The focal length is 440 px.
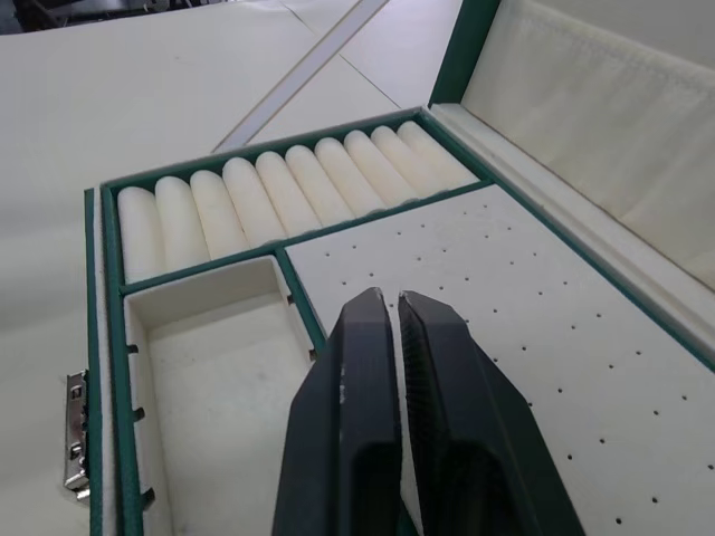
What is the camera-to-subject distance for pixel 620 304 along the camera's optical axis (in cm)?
13.3

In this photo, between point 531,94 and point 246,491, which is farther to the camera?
point 531,94

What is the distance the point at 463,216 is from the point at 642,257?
0.062 meters

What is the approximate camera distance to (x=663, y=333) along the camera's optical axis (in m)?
0.127

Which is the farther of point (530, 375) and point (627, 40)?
point (627, 40)

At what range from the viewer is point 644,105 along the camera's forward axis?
15.6 centimetres

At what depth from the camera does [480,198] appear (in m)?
0.169

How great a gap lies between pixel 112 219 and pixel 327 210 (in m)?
0.082

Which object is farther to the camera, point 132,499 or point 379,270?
point 379,270

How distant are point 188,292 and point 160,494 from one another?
5.8 cm

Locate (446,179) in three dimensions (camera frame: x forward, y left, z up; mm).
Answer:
(183, -38, 38)

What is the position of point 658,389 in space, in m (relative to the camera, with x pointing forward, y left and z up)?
(0.114, -0.080, -0.031)

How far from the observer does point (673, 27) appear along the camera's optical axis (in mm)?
145

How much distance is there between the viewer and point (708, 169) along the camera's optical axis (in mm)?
141

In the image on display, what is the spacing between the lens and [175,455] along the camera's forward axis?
0.119m

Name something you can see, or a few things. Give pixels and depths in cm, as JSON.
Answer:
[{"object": "flat dotted panel", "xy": [536, 325], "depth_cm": 12.8}, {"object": "tray", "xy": [223, 334], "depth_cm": 14.0}]

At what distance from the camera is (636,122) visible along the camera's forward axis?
159mm

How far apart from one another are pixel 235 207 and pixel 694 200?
0.543 ft
